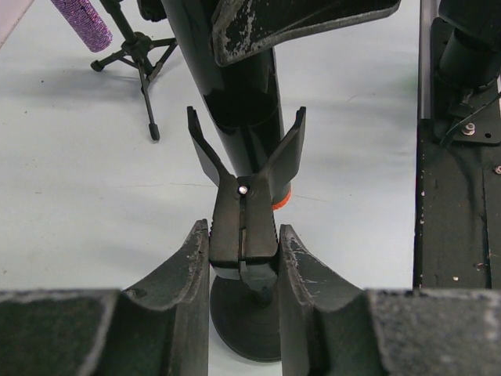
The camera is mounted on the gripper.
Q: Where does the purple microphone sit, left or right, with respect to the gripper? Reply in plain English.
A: Left, I think.
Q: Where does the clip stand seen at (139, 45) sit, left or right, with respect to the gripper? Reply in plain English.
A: Left, I think.
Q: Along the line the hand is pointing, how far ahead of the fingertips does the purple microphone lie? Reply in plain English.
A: Approximately 35.8 centimetres.
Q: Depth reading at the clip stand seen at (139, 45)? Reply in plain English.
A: Depth: 44.1 centimetres.
